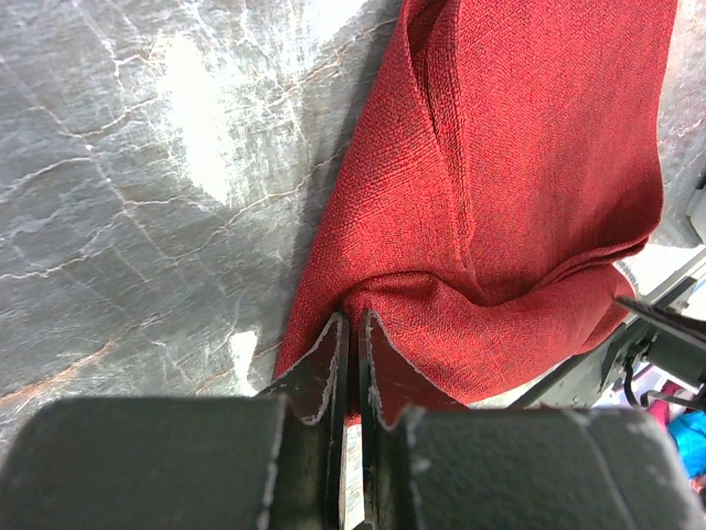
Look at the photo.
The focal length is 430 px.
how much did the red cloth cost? i can't tell what the red cloth cost from a photo.
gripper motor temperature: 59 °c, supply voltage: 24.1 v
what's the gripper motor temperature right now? the gripper motor is at 59 °c.
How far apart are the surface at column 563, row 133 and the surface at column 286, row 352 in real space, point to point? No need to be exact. Straight-line distance, the surface at column 563, row 133 to the surface at column 286, row 352: 0.16 m.
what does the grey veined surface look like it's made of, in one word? marble
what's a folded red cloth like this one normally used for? wiping hands or mouths
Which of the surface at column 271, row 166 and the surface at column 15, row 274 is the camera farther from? Measured from the camera, the farther of the surface at column 271, row 166 and the surface at column 15, row 274 is the surface at column 271, row 166.
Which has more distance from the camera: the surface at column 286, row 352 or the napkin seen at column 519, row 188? Of the napkin seen at column 519, row 188 and the surface at column 286, row 352, the one farther from the camera is the napkin seen at column 519, row 188.
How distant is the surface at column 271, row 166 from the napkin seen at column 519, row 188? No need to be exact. Between the napkin seen at column 519, row 188 and the surface at column 271, row 166, the distance is 0.12 m.
